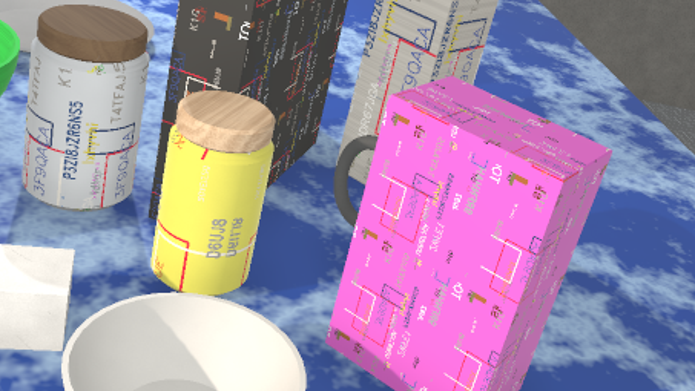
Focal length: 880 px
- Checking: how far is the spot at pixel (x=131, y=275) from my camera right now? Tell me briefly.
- Roughly 55.4 cm from the viewpoint.
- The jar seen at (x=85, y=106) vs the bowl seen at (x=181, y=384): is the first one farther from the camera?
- yep
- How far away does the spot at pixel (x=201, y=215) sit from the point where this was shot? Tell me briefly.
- Somewhere near 51.4 cm.
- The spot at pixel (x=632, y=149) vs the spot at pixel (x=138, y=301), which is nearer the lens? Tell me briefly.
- Closer: the spot at pixel (x=138, y=301)
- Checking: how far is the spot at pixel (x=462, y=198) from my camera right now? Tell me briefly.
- Around 44.8 cm.
